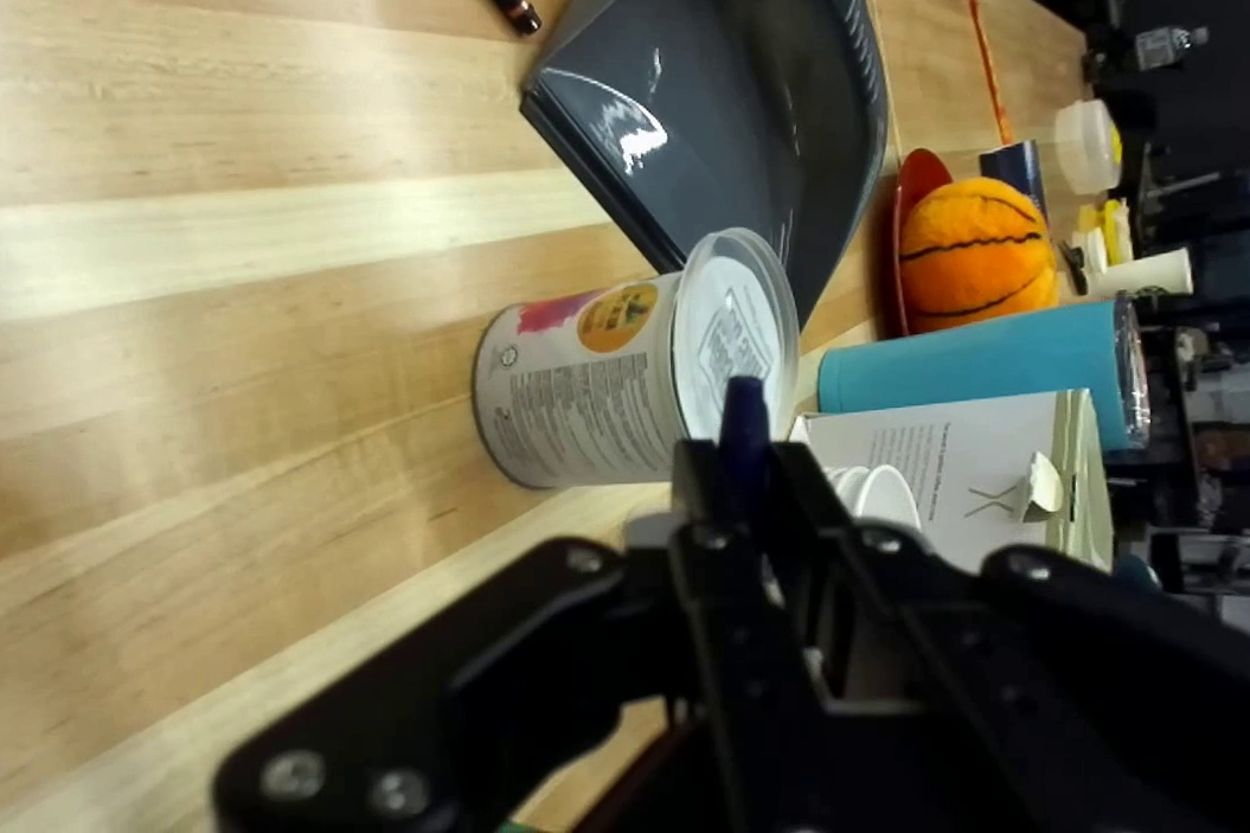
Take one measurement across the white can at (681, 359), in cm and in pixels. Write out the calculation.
Real size ~ 12.4 cm
Endpoints: (480, 433), (796, 318)
Size in pixels = sqrt((796 - 480)**2 + (433 - 318)**2) = 336 px
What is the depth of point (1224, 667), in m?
0.10
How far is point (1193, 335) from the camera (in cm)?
522.1
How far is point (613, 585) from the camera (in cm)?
11.4
